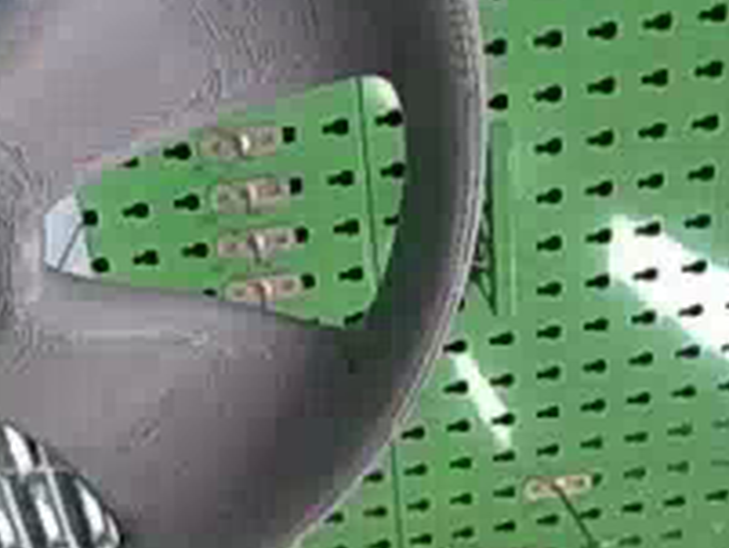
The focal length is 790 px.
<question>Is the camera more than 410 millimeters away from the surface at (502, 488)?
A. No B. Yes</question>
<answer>B</answer>
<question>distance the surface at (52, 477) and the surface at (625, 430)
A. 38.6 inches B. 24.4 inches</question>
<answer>B</answer>
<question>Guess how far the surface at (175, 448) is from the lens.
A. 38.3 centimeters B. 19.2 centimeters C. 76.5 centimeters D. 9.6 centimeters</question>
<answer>B</answer>
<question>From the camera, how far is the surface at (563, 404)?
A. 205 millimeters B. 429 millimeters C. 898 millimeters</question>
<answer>C</answer>
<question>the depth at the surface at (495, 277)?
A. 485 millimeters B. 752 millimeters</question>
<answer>B</answer>
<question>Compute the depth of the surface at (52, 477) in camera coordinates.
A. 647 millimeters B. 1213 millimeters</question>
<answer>A</answer>
